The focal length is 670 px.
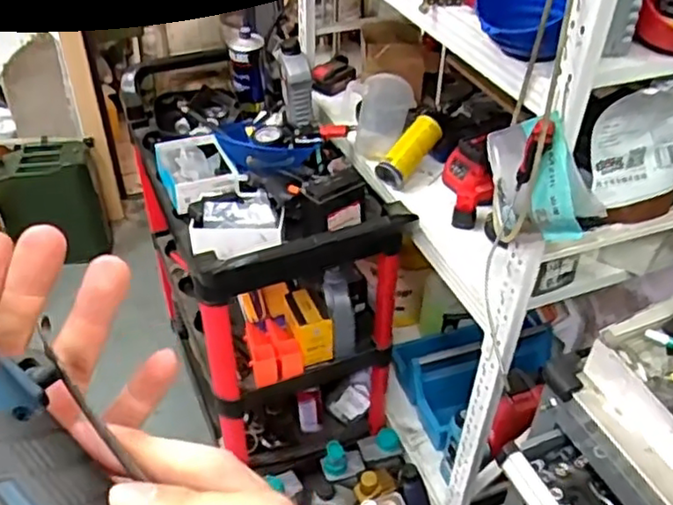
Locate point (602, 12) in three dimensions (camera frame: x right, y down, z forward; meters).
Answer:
(0.299, -0.270, 0.752)

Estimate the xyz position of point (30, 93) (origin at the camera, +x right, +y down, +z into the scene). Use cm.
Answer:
(-104.3, -54.1, 228.0)

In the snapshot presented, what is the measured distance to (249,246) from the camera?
122.6cm

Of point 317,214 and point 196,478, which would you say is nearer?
point 196,478

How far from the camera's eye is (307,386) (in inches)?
69.15

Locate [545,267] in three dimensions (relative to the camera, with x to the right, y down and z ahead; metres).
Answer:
(0.352, 0.024, 1.123)

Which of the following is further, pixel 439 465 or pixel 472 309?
pixel 439 465

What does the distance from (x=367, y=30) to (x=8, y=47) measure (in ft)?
3.966

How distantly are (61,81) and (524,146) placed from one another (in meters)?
1.884

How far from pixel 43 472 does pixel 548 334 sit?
167.9cm

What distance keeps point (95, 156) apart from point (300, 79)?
119.7cm

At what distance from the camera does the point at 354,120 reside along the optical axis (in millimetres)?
1537

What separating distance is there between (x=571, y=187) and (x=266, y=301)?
0.942 meters

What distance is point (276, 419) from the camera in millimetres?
1812

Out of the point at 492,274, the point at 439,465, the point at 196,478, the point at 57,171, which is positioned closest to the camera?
the point at 196,478

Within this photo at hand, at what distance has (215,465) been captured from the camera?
0.226m

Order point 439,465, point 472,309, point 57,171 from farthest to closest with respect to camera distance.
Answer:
point 57,171 > point 439,465 > point 472,309

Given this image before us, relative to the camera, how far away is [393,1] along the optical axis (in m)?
1.165

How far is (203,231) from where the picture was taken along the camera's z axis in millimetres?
1241

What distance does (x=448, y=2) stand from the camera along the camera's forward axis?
3.421 feet

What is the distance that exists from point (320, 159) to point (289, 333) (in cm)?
40.6

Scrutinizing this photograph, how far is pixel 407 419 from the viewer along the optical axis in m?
1.736

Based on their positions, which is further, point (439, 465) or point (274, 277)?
point (439, 465)
